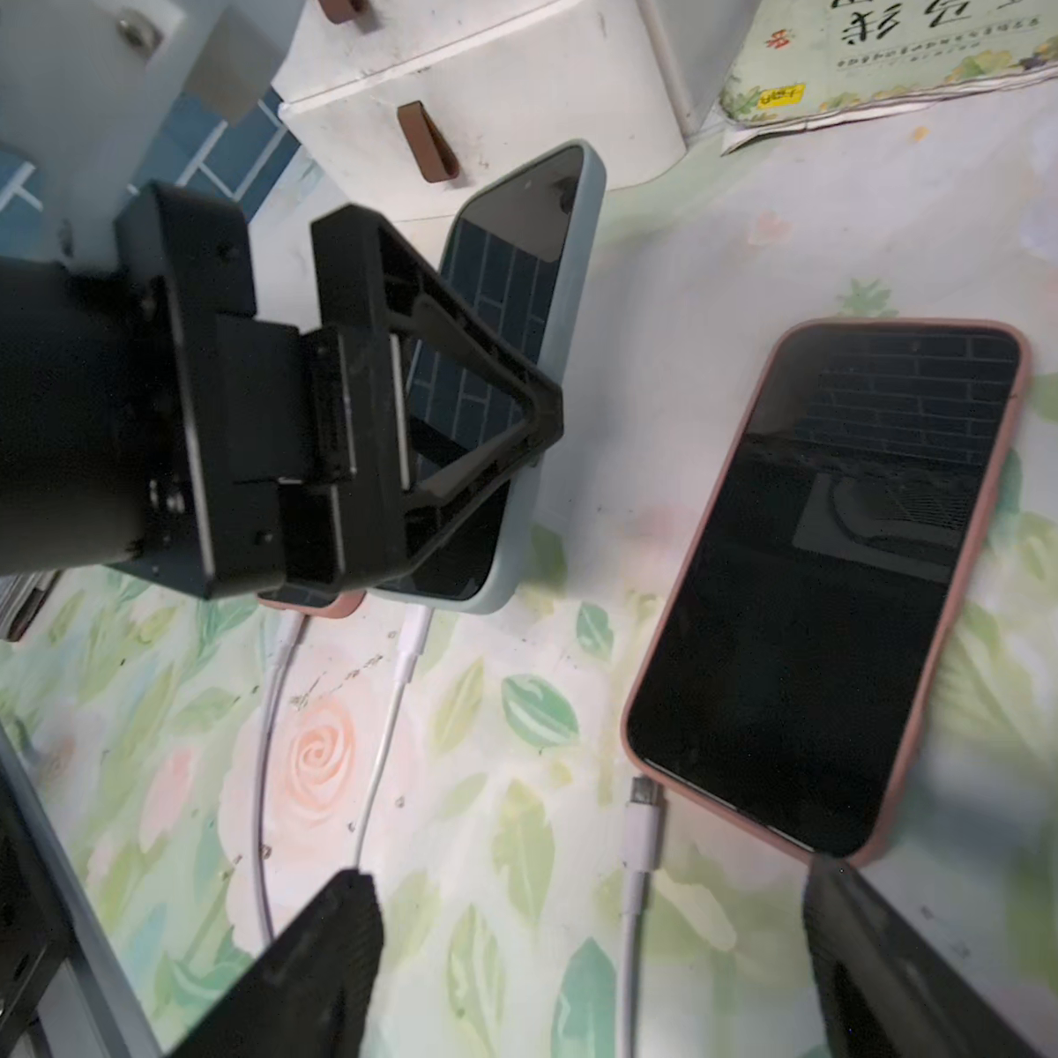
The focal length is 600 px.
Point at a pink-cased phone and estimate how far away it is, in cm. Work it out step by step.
Pixel: (829, 587)
Opposite edges: (737, 822), (916, 321)
Size in the image = √((916 − 737)² + (822 − 321)²) = 532 px
True size ≈ 15.0 cm
Distance = focal length × true size ÷ size in the image = 600 × 15.0 ÷ 532 = 16.9 cm
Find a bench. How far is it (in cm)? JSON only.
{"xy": [729, 257], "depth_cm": 24.8}
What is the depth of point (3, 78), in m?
0.085
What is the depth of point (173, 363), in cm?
9.8
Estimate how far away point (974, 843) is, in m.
0.137
